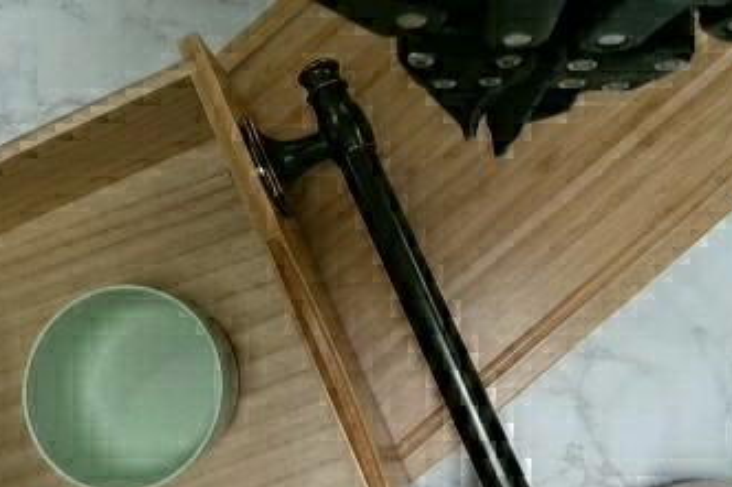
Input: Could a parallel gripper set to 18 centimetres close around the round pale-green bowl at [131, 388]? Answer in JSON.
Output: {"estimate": true}
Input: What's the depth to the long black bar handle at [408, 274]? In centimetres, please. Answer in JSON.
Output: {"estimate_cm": 35.4}
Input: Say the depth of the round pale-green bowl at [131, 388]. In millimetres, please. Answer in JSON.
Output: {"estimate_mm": 410}
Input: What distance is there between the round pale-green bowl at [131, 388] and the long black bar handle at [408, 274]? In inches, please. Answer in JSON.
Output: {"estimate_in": 7.3}
